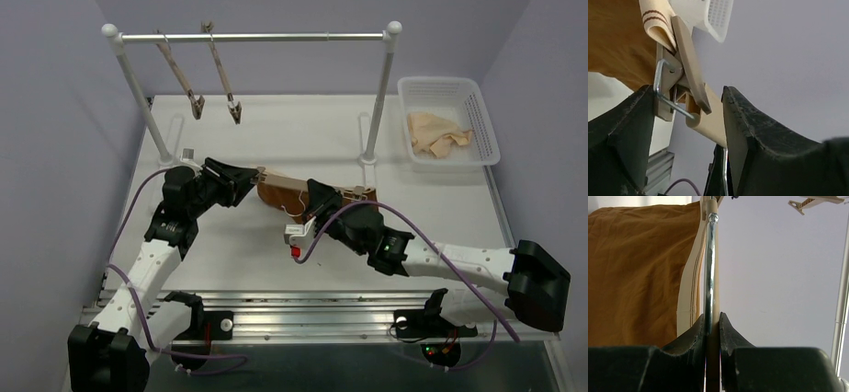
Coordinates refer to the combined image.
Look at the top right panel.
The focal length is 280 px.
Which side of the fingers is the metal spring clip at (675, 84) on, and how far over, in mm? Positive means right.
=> -7
